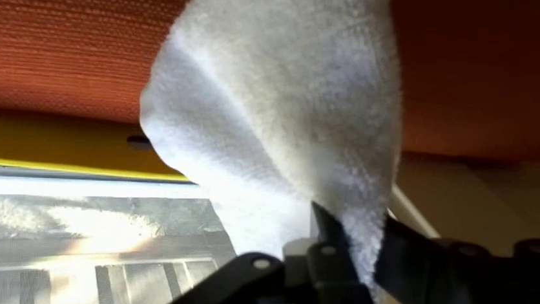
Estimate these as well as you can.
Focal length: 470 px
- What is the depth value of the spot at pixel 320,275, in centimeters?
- Roughly 11.0 cm
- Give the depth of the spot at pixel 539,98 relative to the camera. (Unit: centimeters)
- Roughly 41.2 cm
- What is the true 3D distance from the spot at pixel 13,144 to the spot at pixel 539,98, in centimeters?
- Roughly 40.3 cm
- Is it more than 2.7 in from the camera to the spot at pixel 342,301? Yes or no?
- Yes
